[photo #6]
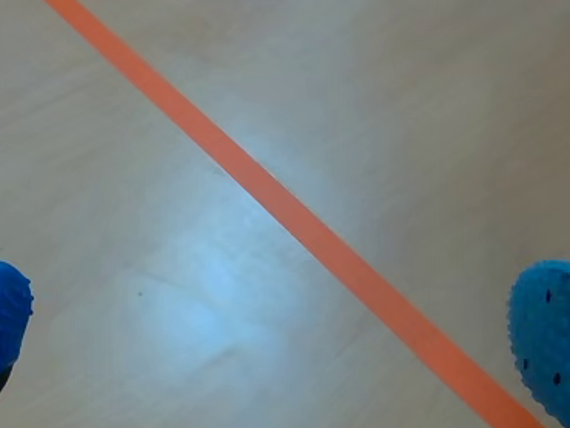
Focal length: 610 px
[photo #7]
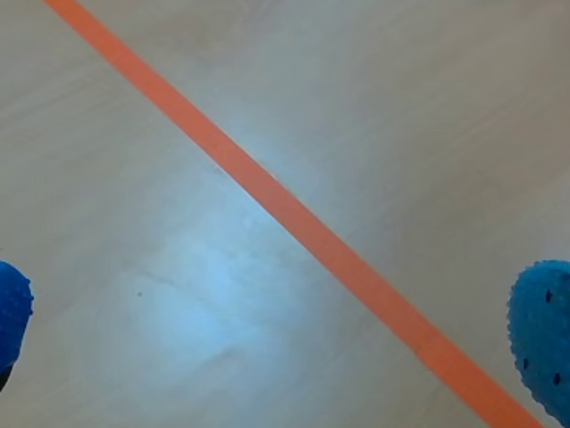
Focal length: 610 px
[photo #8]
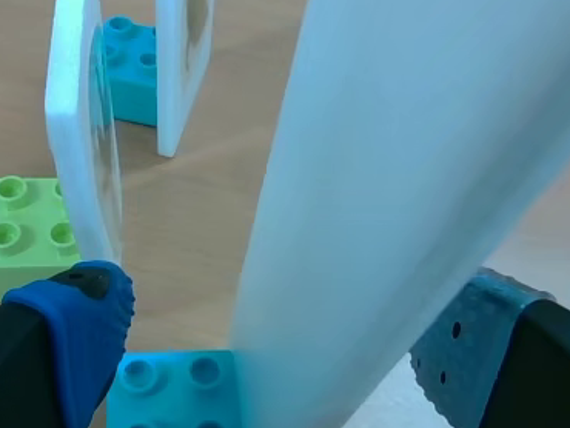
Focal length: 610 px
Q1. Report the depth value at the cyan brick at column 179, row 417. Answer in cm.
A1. 13.8 centimeters.

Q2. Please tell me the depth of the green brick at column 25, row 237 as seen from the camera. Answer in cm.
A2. 15.7 centimeters.

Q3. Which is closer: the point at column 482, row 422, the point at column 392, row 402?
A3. The point at column 482, row 422.

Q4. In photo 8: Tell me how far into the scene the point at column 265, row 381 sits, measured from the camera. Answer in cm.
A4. 12.0 centimeters.

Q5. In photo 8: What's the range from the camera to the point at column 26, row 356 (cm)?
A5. 9.1 centimeters.

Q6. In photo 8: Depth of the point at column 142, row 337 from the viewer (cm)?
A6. 16.6 centimeters.

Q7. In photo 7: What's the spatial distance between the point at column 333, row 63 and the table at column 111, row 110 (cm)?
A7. 15.2 centimeters.

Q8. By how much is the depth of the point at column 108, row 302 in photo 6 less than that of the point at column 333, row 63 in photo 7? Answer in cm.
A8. 11.2 centimeters.

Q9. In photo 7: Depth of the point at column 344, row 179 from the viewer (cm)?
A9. 36.9 centimeters.

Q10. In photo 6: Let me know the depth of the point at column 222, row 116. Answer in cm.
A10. 39.3 centimeters.

